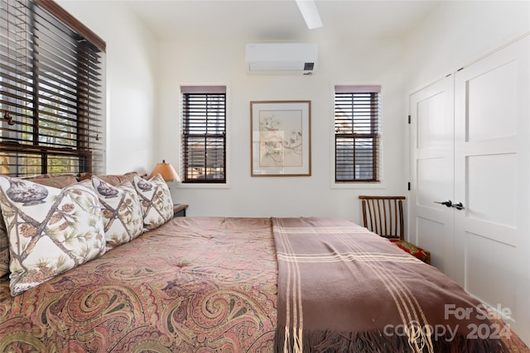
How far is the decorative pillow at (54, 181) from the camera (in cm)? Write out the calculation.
Edges: (25, 179), (76, 179)
Actual size ≈ 26.7 cm
Size in pixels = 76 - 25 = 51 px
Focal length ≈ 250 px
Distance = focal length · actual size / size in pixels = 250 · 26.7 / 51 = 130.9 cm
